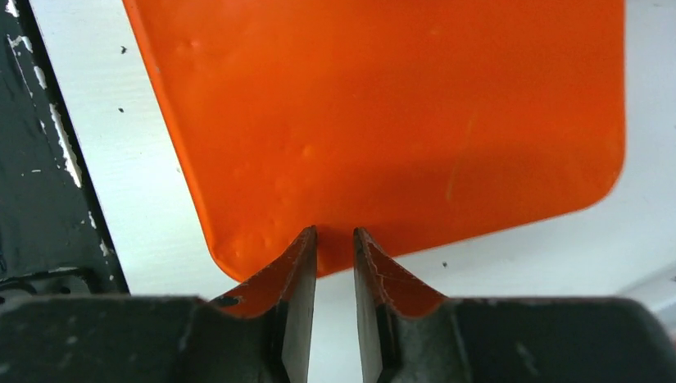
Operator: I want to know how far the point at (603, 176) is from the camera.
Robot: 150 mm
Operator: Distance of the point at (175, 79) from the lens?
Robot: 134 mm
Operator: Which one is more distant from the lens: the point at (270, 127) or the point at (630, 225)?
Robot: the point at (630, 225)
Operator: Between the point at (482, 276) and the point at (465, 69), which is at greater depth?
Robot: the point at (482, 276)
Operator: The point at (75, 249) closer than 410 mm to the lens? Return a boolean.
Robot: true
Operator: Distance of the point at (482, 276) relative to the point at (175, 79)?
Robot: 214 mm
